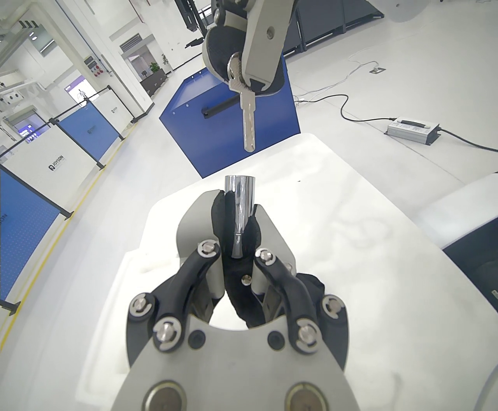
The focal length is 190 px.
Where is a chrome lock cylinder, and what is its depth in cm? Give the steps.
Location: (241, 198)
Opposite edges: (239, 175), (239, 258)
Span in pixels = 258 - 175 = 83 px
Physical span ≈ 5.0 cm
Depth = focal length × physical span / span in pixels = 190 × 5.0 / 83 = 11.4 cm
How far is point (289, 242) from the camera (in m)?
0.353
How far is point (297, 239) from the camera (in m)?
0.349
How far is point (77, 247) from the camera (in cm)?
207.7
